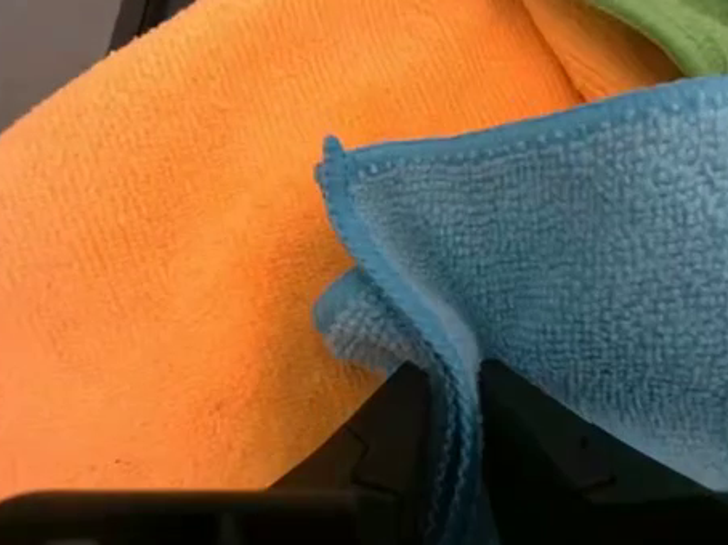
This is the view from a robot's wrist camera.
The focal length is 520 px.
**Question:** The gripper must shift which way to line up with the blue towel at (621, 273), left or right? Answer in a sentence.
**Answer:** That's right.

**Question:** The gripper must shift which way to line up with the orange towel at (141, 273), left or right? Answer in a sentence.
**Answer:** That's left.

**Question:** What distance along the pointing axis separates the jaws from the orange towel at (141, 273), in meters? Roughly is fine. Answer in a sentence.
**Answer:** That'd be 0.01 meters.

